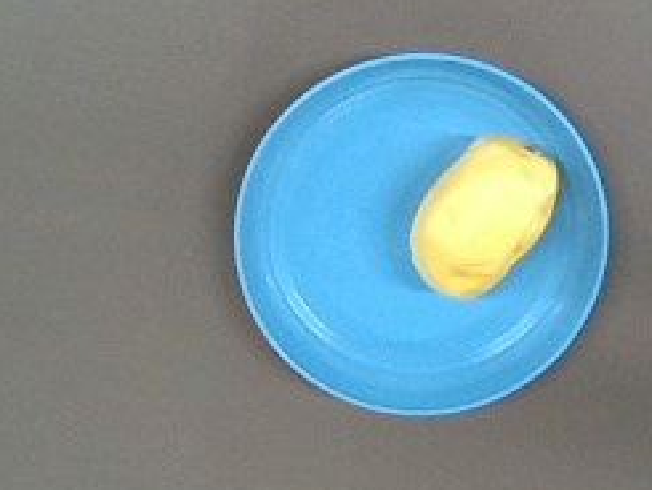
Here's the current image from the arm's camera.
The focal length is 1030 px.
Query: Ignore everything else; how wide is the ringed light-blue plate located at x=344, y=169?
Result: 20.0 cm.
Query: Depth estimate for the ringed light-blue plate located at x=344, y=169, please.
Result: 55.7 cm.
